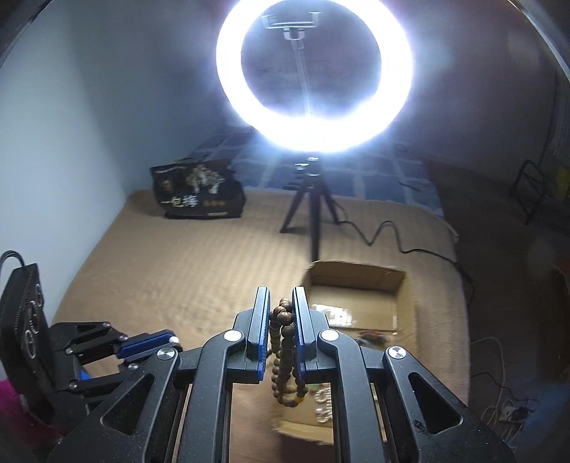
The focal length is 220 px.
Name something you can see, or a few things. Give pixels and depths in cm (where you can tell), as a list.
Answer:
- cardboard box (356, 281): 35.2 cm
- wooden bead strand (285, 342)

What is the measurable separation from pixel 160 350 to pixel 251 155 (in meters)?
0.801

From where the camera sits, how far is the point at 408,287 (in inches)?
11.45

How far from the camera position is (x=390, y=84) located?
18.1 centimetres

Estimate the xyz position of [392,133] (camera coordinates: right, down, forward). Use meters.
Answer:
(0.546, -0.508, 0.892)

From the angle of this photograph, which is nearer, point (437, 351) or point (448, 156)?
point (437, 351)

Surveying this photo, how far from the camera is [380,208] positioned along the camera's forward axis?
0.501 meters

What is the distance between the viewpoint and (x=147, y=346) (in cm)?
14.1

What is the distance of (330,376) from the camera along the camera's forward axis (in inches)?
2.56

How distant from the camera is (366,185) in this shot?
59.0cm

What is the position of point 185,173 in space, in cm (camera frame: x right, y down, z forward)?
(-22.4, -14.9, 46.6)

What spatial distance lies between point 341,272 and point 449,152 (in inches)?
63.70

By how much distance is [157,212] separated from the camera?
0.583 meters

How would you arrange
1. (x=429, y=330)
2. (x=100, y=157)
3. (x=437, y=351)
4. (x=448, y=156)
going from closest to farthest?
(x=437, y=351) < (x=429, y=330) < (x=100, y=157) < (x=448, y=156)

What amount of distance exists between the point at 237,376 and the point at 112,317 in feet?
1.565

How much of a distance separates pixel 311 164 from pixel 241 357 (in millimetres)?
308

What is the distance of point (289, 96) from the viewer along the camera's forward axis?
254mm

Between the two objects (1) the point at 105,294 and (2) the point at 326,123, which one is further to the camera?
(1) the point at 105,294
